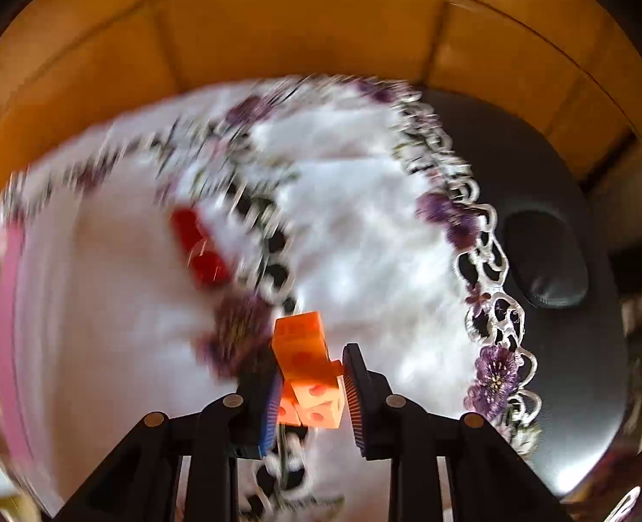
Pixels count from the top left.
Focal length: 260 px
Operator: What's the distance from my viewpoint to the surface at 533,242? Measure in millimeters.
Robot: The surface at 533,242 sits about 201 mm away.
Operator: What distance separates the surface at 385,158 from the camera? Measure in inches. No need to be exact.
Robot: About 9 in.
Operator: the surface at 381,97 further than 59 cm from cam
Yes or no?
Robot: No.
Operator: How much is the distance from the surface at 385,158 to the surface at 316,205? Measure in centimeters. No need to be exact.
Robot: I'd say 8 cm.
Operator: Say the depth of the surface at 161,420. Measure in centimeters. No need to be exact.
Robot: It's 6 cm away.
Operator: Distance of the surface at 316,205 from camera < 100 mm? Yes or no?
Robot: No.
